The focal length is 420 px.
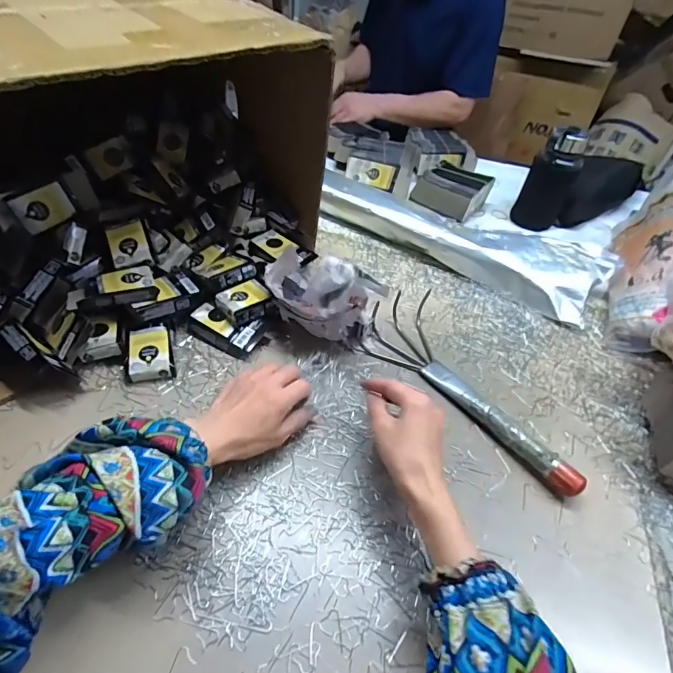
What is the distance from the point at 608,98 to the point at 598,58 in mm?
463

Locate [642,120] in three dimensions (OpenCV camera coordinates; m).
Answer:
(1.336, -0.944, 1.897)

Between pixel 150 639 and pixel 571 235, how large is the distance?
904 mm

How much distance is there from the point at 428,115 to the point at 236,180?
2.323 feet

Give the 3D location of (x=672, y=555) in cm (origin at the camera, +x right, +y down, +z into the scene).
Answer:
(32.2, 21.1, 41.5)

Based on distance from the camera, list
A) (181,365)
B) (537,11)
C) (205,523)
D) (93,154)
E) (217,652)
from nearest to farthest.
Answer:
1. (217,652)
2. (205,523)
3. (181,365)
4. (93,154)
5. (537,11)

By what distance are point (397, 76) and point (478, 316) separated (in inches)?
34.63

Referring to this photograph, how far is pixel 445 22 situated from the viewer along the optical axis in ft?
3.387

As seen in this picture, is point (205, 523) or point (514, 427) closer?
point (205, 523)

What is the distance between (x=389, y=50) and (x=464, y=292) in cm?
88.1

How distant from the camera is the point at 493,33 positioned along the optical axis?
1.017 meters

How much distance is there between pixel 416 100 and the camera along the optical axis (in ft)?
3.578

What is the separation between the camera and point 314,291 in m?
0.503

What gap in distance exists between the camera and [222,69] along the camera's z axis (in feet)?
2.174

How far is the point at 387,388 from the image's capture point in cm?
41.4

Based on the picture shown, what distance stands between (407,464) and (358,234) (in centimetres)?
50.7

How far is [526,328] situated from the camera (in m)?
0.633

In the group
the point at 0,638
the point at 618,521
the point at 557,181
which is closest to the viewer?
the point at 0,638

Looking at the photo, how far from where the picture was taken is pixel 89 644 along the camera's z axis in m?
0.321

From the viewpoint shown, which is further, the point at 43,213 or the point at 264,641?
the point at 43,213

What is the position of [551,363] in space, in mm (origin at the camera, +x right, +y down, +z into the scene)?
(294, 38, 591)

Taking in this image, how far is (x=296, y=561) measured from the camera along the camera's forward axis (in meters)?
0.381

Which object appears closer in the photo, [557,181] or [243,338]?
[243,338]
